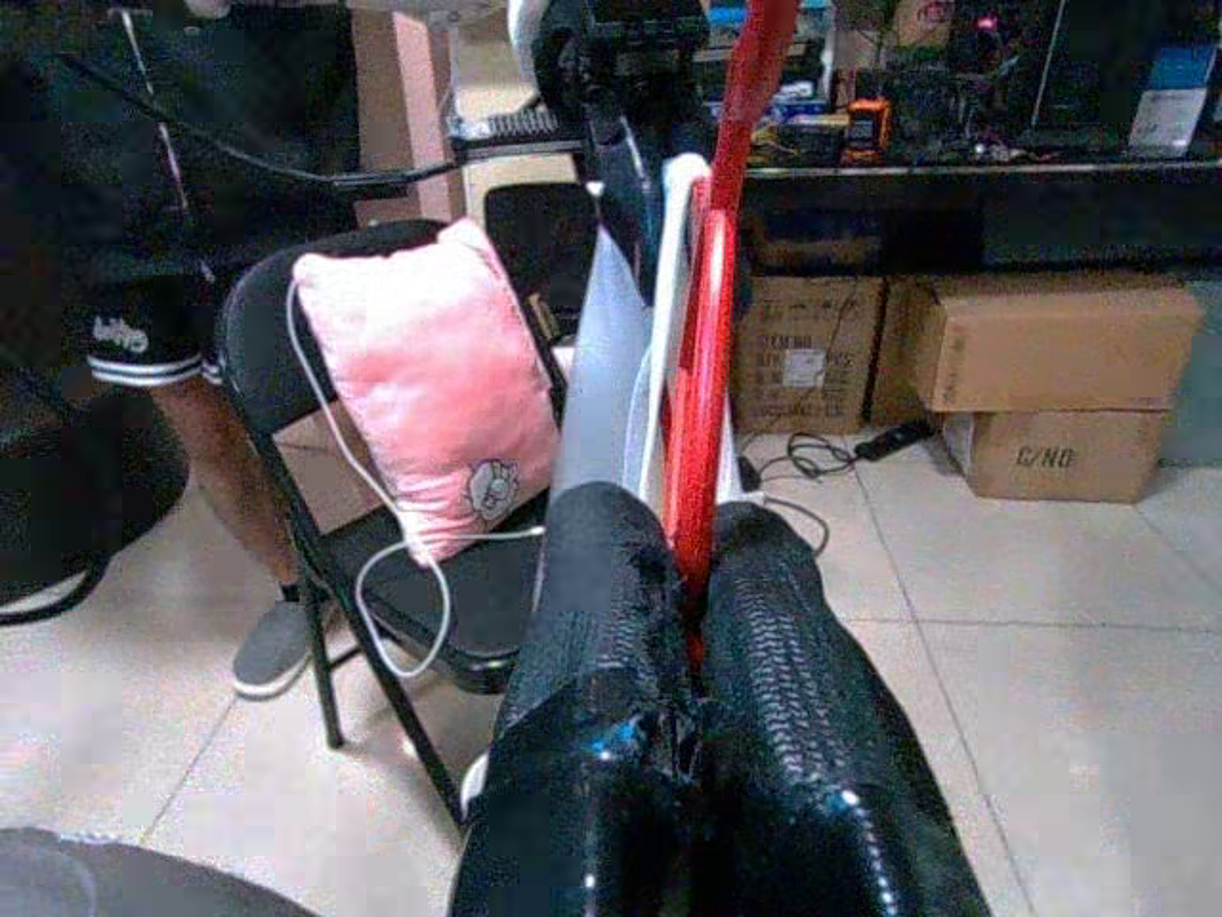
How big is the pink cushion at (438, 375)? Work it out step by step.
Actual size ≈ 33.6 cm
Endpoints: (389, 255), (499, 522)
Size in the image = √((499 − 389)² + (522 − 255)²) = 289 px
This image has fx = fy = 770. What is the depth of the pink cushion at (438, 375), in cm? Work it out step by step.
Distance = focal length × actual size / size in the image = 770 × 33.6 / 289 = 89.5 cm
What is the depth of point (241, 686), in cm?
118.2
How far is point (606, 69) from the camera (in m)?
0.246
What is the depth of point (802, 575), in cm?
7.8
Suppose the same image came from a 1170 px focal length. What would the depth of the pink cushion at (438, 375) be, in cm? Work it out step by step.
Distance = focal length × actual size / size in the image = 1170 × 33.6 / 289 = 136.0 cm
